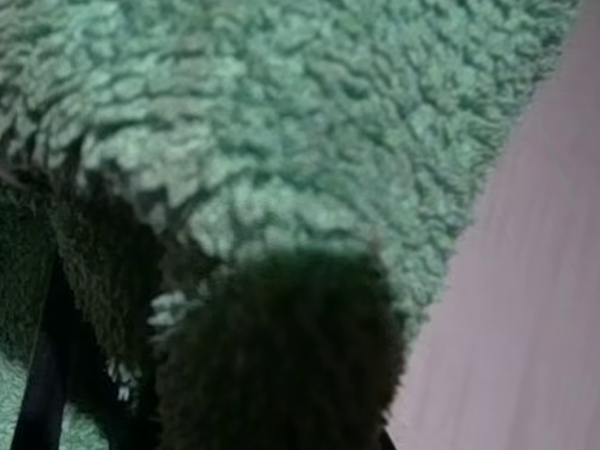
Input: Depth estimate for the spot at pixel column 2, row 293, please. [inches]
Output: 4.6 in, roughly.
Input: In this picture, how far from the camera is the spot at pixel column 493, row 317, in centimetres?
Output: Approximately 34.7 cm.
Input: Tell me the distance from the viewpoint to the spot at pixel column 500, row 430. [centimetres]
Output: Depth: 33.4 cm.
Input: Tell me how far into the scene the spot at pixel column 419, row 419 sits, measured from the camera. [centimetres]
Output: Maybe 32.6 cm.
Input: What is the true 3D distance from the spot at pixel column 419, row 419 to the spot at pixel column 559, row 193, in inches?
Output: Close to 4.3 in.
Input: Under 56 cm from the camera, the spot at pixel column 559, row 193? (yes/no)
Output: yes
